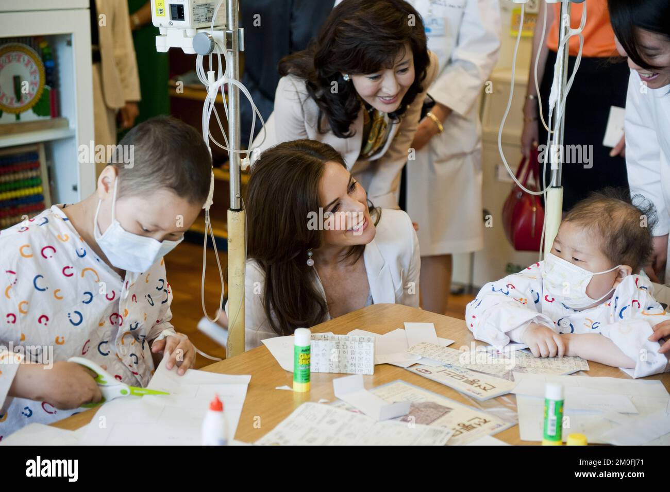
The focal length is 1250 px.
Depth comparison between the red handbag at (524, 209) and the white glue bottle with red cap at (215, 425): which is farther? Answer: the red handbag
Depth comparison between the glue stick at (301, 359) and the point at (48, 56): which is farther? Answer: the point at (48, 56)
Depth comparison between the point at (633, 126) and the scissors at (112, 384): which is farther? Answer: the point at (633, 126)
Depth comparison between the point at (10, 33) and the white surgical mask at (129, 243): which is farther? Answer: the point at (10, 33)
